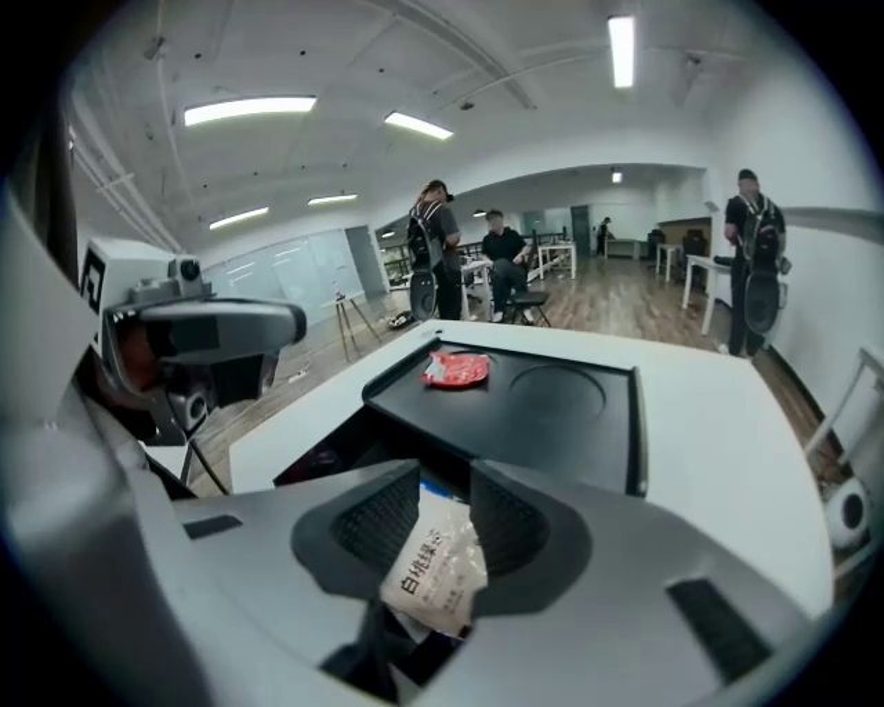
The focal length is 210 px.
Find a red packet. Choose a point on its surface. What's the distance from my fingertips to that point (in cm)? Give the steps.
Where the fingertips would meet: at (431, 456), depth ≈ 10.7 cm
Red packet: at (449, 369), depth ≈ 23.1 cm
Ahead = object depth - fingertip depth = 23.1 - 10.7 = 12.4 cm
Right of the fingertips ≈ 1.3 cm
Down from the fingertips ≈ -4.1 cm
Straight-line distance = sqrt(ahead^2 + right^2 + down^2) = sqrt(12.4^2 + 1.3^2 + (-4.1)^2) = 13.1 cm
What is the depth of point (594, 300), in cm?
258.2
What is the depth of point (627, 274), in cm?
360.8
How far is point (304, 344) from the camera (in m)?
3.565
